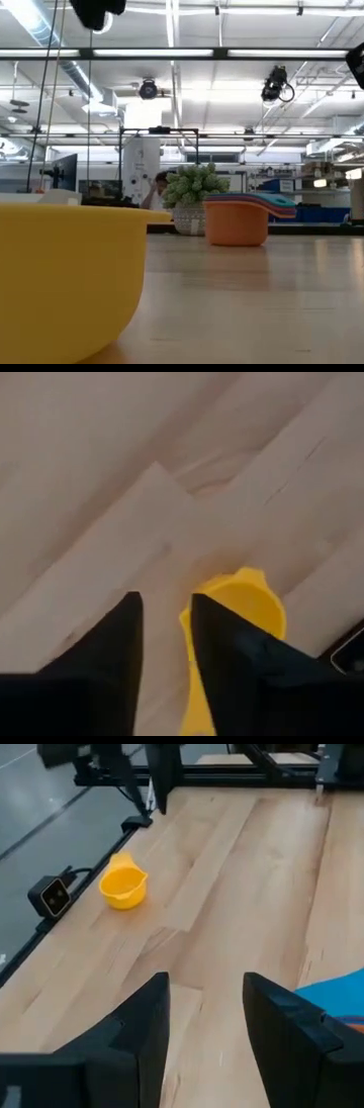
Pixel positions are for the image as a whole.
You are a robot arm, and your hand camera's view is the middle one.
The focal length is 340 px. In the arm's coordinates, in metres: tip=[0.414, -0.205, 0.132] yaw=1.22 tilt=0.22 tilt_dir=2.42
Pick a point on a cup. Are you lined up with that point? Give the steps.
Cup: pixel (245, 603)
Spot straight below the gripper: (140, 551)
Gap right in the picture ≈ 0.071 m
Gap up in the picture ≈ -0.034 m
Picture right, in the arm's axes = (cos(yaw), sin(yaw)) = (cos(1.22), sin(1.22)) = (0.344, 0.939)
Picture up, in the arm's axes = (-sin(yaw), cos(yaw)) = (-0.939, 0.344)
Move = gap right · picture right + gap up · picture up = 0.071 · (0.344, 0.939) + (-0.034) · (-0.939, 0.344) = (0.056, 0.055) m
New position = tip + move = (0.414, -0.205) + (0.056, 0.055) = (0.470, -0.150) m
Distance to move = √(0.056² + 0.055²) = 0.078 m
Lined up (within 0.02 m)? 0.078 ≥ 0.02, so no
